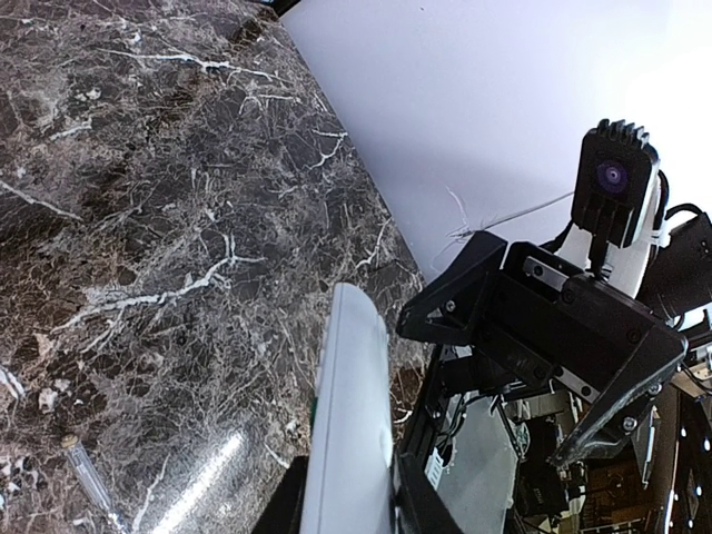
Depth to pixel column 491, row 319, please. 209 mm
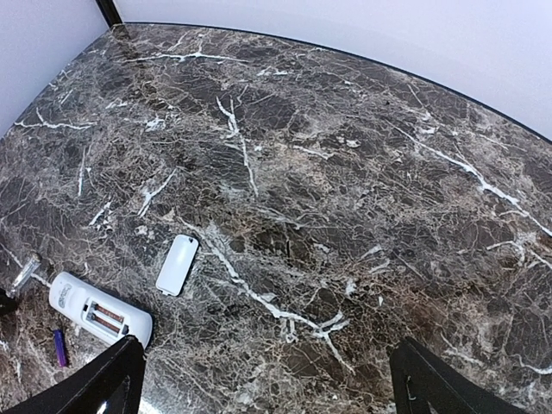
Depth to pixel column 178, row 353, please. 243 mm
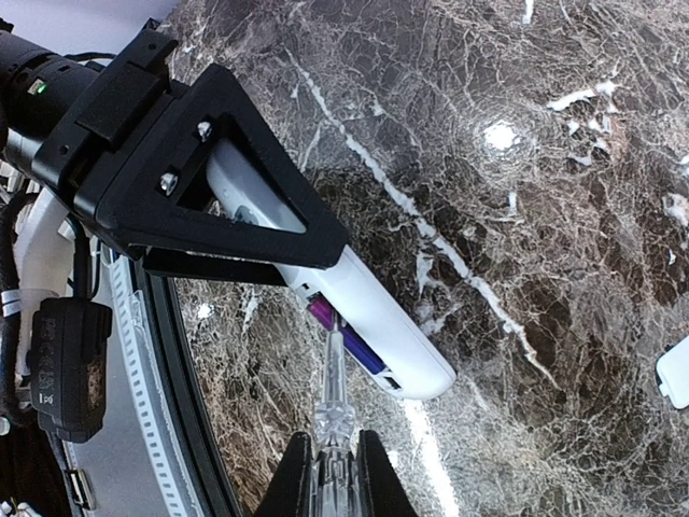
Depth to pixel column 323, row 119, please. 224 mm
